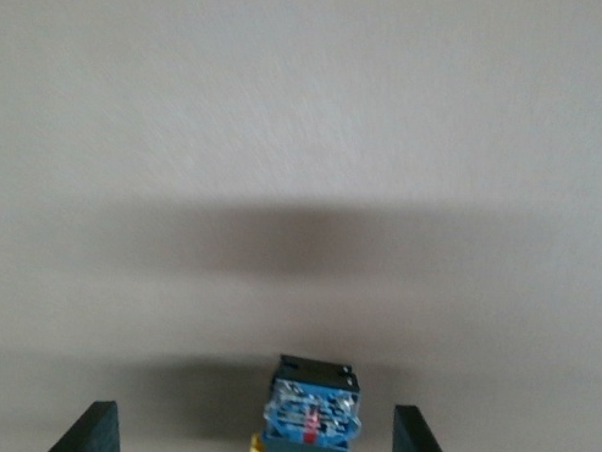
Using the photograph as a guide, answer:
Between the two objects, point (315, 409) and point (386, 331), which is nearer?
point (315, 409)

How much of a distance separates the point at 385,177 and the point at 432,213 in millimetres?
25

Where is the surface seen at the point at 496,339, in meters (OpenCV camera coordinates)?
(0.085, 0.049, 0.203)

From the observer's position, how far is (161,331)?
20.3cm

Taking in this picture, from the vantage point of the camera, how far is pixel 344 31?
0.192 m

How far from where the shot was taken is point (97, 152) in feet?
0.644

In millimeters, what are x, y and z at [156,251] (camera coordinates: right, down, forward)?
(-61, 11, 200)

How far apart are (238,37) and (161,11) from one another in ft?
0.107

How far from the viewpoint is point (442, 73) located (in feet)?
0.635

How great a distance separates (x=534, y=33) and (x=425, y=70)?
0.045m

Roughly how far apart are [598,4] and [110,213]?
0.215 metres

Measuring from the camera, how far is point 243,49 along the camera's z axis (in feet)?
0.632

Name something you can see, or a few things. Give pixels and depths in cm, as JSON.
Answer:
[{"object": "button", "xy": [309, 440], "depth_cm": 17.8}]

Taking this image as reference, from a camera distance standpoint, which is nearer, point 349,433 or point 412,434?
point 412,434

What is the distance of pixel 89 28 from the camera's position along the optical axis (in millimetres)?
192

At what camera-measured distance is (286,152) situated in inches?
7.73

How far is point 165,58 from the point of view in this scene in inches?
7.60

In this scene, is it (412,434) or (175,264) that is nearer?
(412,434)
